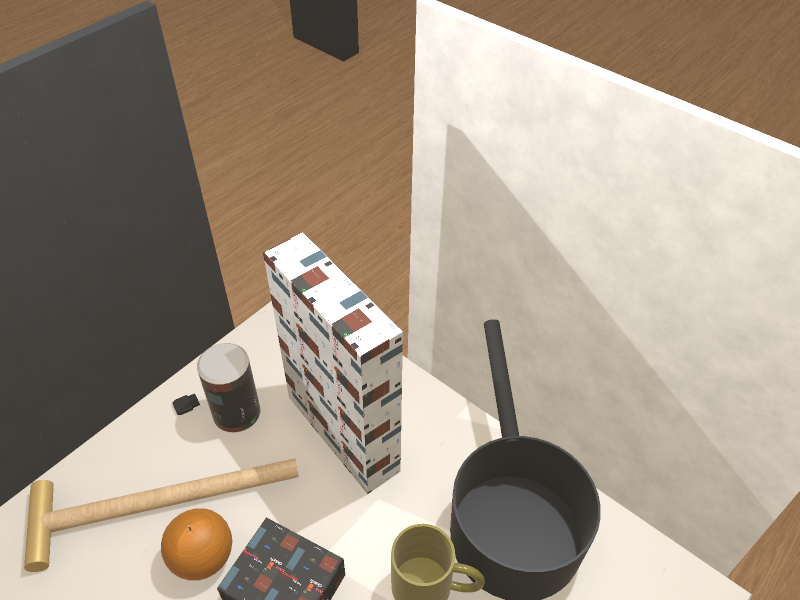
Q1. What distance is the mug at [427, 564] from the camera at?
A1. 0.903 meters

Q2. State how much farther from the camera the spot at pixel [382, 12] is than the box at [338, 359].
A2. 2.851 meters

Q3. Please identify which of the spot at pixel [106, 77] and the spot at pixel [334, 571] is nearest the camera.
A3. The spot at pixel [334, 571]

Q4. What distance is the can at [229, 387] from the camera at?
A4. 0.948 meters

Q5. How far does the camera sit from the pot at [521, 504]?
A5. 0.957 meters

